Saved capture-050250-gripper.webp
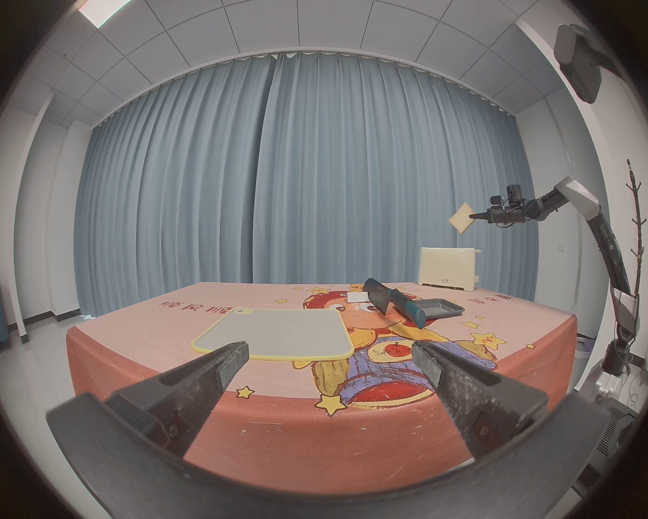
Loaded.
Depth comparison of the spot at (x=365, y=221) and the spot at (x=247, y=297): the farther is the spot at (x=365, y=221).
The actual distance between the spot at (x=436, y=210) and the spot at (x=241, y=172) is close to 1511 millimetres.
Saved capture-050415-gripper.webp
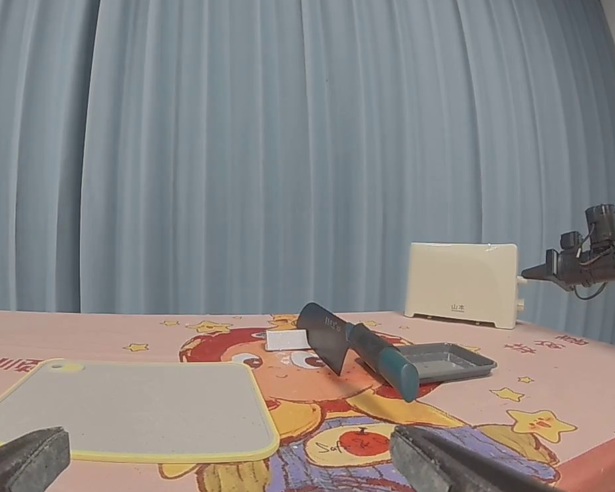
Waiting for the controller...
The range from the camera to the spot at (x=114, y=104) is 1045 millimetres.
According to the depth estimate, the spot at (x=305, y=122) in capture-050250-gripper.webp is 1106 millimetres from the camera.
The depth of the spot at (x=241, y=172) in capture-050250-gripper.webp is 1092 millimetres.
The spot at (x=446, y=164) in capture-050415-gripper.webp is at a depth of 1440 millimetres.
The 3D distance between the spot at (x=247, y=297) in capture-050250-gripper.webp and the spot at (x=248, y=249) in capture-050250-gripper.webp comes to 741 millimetres.
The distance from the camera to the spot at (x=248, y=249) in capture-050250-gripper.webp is 1150 millimetres.
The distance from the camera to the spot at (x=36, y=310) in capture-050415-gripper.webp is 952 millimetres.
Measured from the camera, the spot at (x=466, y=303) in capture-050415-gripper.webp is 677 millimetres away.
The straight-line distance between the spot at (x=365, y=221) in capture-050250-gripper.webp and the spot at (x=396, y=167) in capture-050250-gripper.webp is 495 millimetres.
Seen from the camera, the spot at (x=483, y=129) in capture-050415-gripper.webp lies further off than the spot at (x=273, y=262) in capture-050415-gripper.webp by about 265 millimetres.
